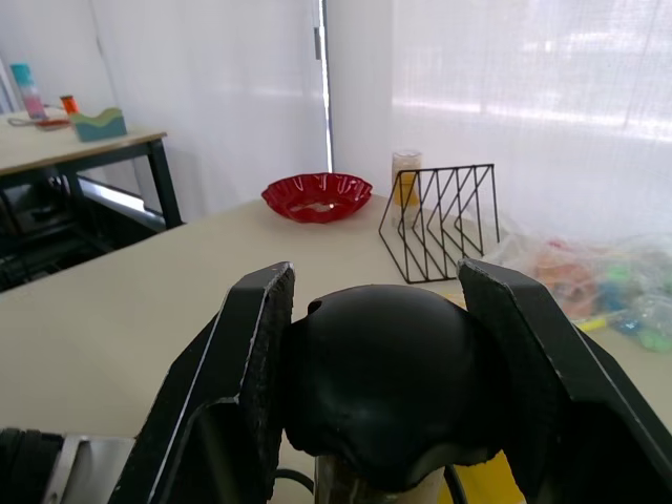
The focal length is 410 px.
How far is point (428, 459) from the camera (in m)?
0.061
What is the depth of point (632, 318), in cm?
49.4
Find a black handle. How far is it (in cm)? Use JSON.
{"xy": [389, 383], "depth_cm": 6.6}
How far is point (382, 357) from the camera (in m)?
0.070
